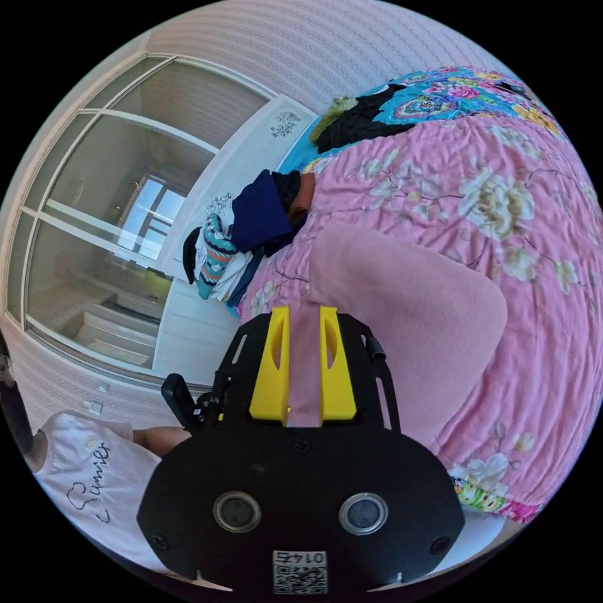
Q1. does pixel (298, 284) exceed 46 inches in distance from the camera
[A] No
[B] Yes
A1. A

Q2. At what distance from the camera does pixel (210, 186) appear?
[A] 39.3 inches
[B] 20.0 inches
A2. A

Q3. Who's farther from the camera here, pixel (344, 406) or pixel (299, 266)?
[A] pixel (344, 406)
[B] pixel (299, 266)
A3. B

Q4. How far back from the lens is pixel (284, 162)?
[A] 46.0 inches
[B] 81.5 inches
A4. A

Q5. Estimate how far from the lens pixel (227, 171) is.
[A] 40.2 inches
[B] 19.2 inches
A5. A

Q6. For this image, determine the depth of pixel (153, 379).
[A] 99.3 inches
[B] 206.5 inches
[C] 23.0 inches
[D] 47.8 inches
A6. D

